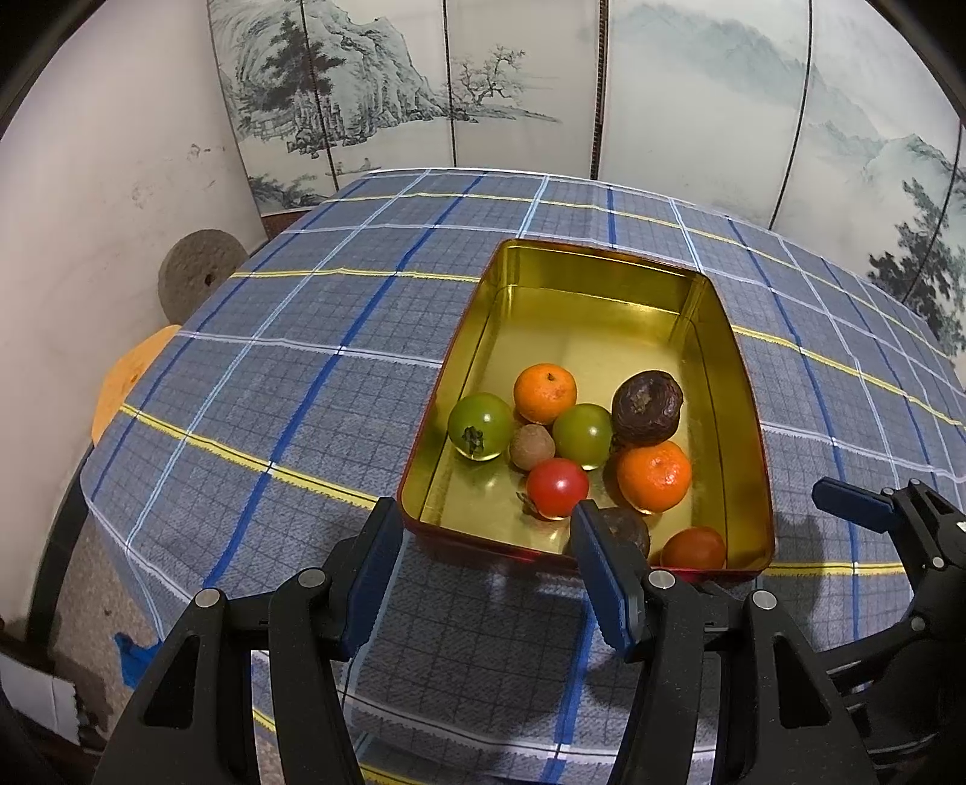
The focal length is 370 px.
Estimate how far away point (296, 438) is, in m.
0.227
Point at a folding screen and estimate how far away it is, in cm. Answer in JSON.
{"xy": [483, 91], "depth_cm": 75.4}
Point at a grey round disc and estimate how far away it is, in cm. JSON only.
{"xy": [194, 275], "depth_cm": 107.8}
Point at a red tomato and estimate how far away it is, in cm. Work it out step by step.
Position in the image: (557, 487)
Edge pixels: (532, 510), (576, 464)
Span in the image = sqrt((576 - 532)^2 + (510 - 464)^2) = 64 px
True span: about 3.2 cm
Distance from the camera = focal length * true span / span in the image = 370 * 3.2 / 64 = 18.5 cm
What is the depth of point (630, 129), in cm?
63.3
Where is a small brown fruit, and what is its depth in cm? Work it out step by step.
Position in the image: (532, 447)
Edge pixels: (510, 458), (549, 434)
Span in the image = sqrt((549 - 510)^2 + (458 - 434)^2) = 46 px
True span: about 2.4 cm
Distance from the camera = focal length * true span / span in the image = 370 * 2.4 / 46 = 19.3 cm
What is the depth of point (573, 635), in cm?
15.2
